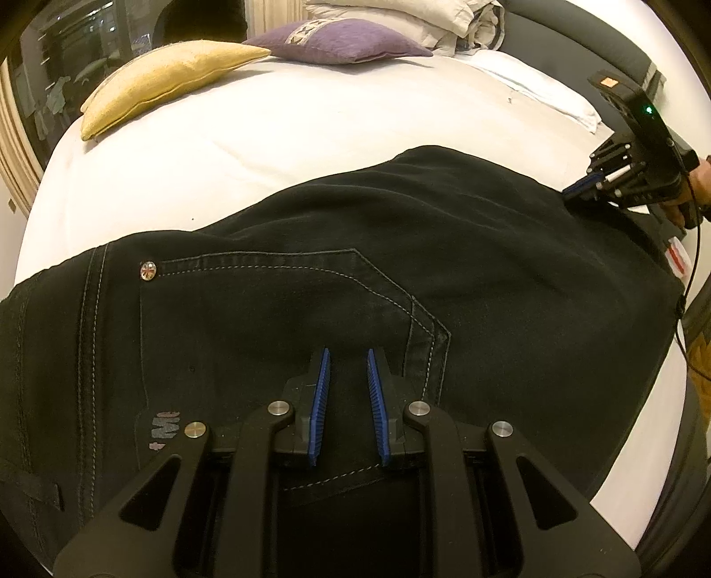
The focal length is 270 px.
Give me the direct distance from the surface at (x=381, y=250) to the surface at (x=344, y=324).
About 4.6 cm.

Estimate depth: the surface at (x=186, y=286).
Approximately 11.9 cm.

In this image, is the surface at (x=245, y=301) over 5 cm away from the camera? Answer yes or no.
Yes.

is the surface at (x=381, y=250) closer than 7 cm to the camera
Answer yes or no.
No.

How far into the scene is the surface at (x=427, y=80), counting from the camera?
Roughly 48.1 cm.

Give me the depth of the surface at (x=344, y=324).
It's about 12.2 cm away.

